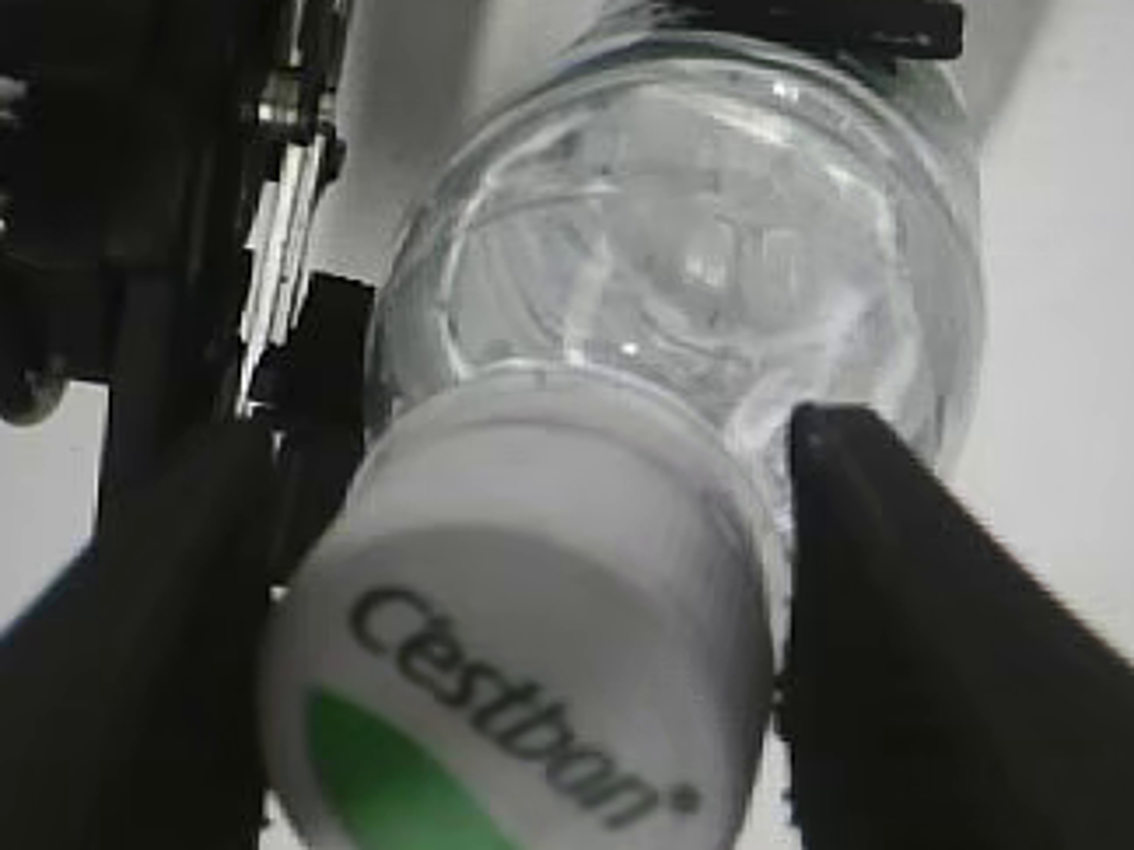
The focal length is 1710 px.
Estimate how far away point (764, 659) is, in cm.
10.7
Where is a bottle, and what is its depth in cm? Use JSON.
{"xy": [705, 236], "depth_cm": 15.6}
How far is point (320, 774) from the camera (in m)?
0.107
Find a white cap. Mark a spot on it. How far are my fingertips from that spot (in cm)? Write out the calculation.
Where the fingertips would meet: at (537, 549), depth ≈ 12.1 cm
White cap: at (519, 655), depth ≈ 10.2 cm
Forward = object depth − fingertip depth = 10.2 − 12.1 = -1.9 cm
Right of the fingertips ≈ -0.1 cm
Down from the fingertips ≈ 0.2 cm
Straight-line distance = √(forward² + right² + down²) = √((-1.9)² + (-0.1)² + 0.2²) = 1.9 cm
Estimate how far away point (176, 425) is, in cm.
21.2
